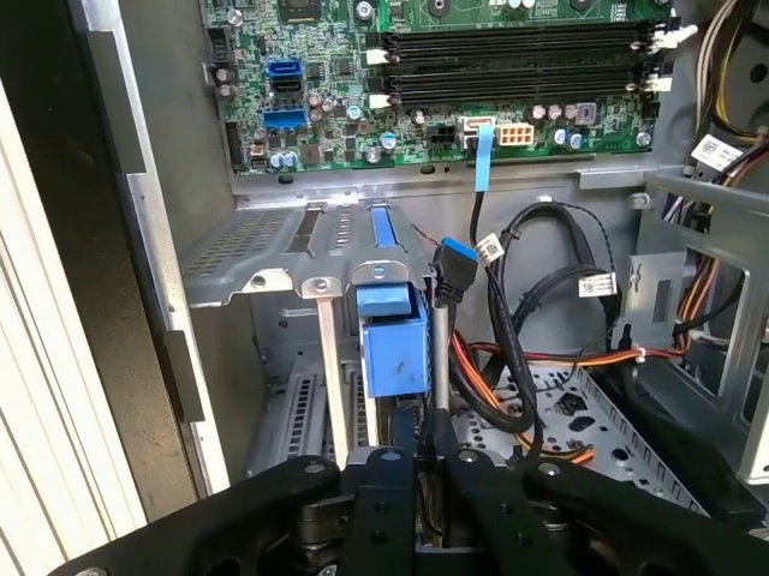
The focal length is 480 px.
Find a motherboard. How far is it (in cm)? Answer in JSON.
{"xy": [329, 84], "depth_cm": 25.9}
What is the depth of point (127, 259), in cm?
12.5
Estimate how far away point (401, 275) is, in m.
0.148
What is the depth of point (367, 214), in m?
0.256
